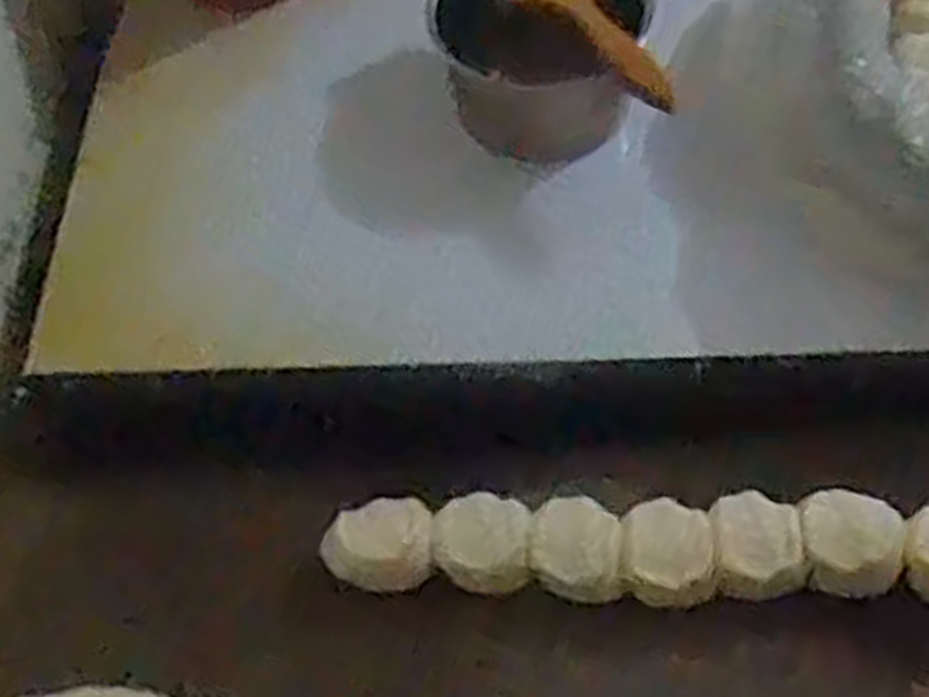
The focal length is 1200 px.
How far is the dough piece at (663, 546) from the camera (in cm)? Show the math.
Edge pixels: (667, 497), (667, 607)
True size ≈ 5.7 cm
Size in pixels = 607 - 497 = 110 px
Depth = focal length · true size / size in pixels = 1200 · 5.7 / 110 = 62.2 cm
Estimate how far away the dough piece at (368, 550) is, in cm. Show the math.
Edge pixels: (319, 545), (431, 545)
True size ≈ 6.1 cm
Size in pixels = 431 - 319 = 112 px
Depth = focal length · true size / size in pixels = 1200 · 6.1 / 112 = 65.4 cm
